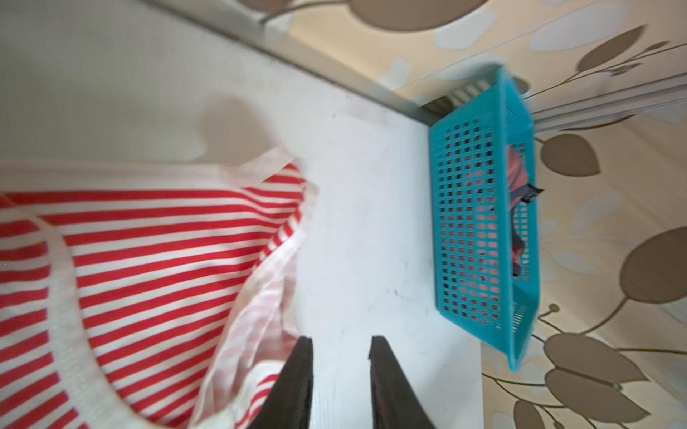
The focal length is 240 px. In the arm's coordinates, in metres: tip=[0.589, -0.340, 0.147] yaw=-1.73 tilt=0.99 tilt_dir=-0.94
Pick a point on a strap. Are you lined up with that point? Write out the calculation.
Strap: at (260, 297)
Where the gripper would land if lowered straight down: (232, 314)
Gap right in the image ≈ 0.019 m
Gap up in the image ≈ 0.008 m
Image right, in the arm's axes = (cos(yaw), sin(yaw)) = (cos(-1.73), sin(-1.73)) = (-0.159, -0.987)
Image up, in the arm's axes = (-sin(yaw), cos(yaw)) = (0.987, -0.159)
Move = gap right × image right + gap up × image up = 0.019 × (-0.159, -0.987) + 0.008 × (0.987, -0.159) = (0.005, -0.020) m
Target = tip + move = (0.589, -0.340) + (0.005, -0.020) = (0.594, -0.360) m
Length of the move = √(0.005² + (-0.020)²) = 0.021 m
Lined up (within 0.02 m)? 0.021 ≥ 0.02, so no
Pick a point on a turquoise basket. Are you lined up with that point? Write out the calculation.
Turquoise basket: at (472, 223)
Where the gripper would land if lowered straight down: (232, 314)
Gap right in the image ≈ 0.267 m
Gap up in the image ≈ 0.074 m
Image right, in the arm's axes = (cos(yaw), sin(yaw)) = (cos(-1.73), sin(-1.73)) = (-0.159, -0.987)
Image up, in the arm's axes = (-sin(yaw), cos(yaw)) = (0.987, -0.159)
Move = gap right × image right + gap up × image up = 0.267 × (-0.159, -0.987) + 0.074 × (0.987, -0.159) = (0.031, -0.275) m
Target = tip + move = (0.589, -0.340) + (0.031, -0.275) = (0.620, -0.615) m
Length of the move = √(0.031² + (-0.275)²) = 0.277 m
Lined up (within 0.02 m)? 0.277 ≥ 0.02, so no
